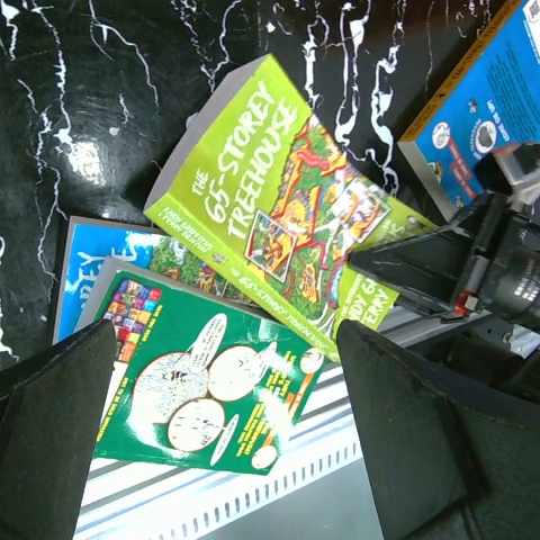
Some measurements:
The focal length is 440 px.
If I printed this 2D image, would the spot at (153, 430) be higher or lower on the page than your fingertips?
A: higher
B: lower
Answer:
B
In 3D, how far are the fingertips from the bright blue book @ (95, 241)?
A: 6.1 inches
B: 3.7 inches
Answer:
A
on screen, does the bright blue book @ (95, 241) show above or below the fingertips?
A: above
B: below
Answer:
A
